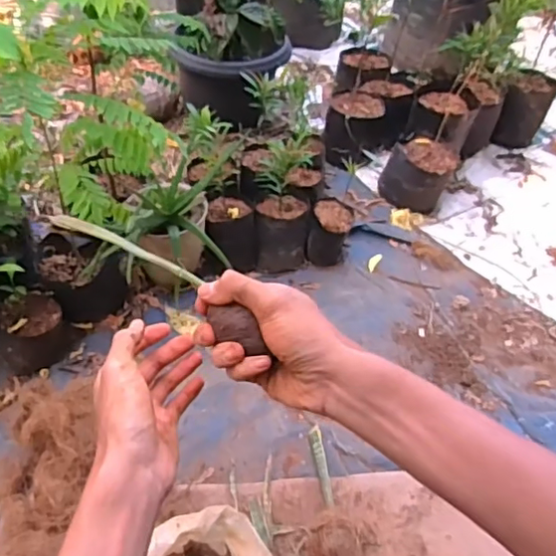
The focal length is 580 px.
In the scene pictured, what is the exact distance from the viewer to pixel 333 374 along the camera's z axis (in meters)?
0.391

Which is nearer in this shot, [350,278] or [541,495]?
[541,495]

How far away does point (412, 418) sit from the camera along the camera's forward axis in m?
0.382

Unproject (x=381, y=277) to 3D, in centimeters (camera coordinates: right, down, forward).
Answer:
(23.3, -0.1, 140.7)

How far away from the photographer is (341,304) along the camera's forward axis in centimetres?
134.2

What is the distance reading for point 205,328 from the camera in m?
0.417

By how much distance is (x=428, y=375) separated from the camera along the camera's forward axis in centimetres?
122.4

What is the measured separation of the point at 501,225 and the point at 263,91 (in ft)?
2.471

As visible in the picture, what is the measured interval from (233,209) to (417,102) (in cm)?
66.4

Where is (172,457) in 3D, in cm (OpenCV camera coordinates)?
(-7.5, 12.6, 40.3)

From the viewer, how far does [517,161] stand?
1.837 meters

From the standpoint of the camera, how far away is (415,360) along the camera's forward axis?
48.97 inches

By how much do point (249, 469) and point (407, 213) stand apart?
2.664 ft

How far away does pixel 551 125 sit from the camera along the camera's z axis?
2.014 m

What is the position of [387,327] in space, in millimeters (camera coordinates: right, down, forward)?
(231, 110, 1312)

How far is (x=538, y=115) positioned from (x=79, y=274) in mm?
1464

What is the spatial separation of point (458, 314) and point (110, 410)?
110.5cm

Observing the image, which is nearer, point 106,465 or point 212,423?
point 106,465

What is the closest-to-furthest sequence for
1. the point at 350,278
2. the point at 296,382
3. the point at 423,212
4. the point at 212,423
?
the point at 296,382 < the point at 212,423 < the point at 350,278 < the point at 423,212

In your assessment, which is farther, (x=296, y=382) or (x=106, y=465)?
(x=296, y=382)

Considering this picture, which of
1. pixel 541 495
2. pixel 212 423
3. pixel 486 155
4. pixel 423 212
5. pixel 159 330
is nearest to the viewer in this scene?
pixel 541 495

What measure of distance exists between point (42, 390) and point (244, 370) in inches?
26.84

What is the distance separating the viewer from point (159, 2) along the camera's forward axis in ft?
7.995
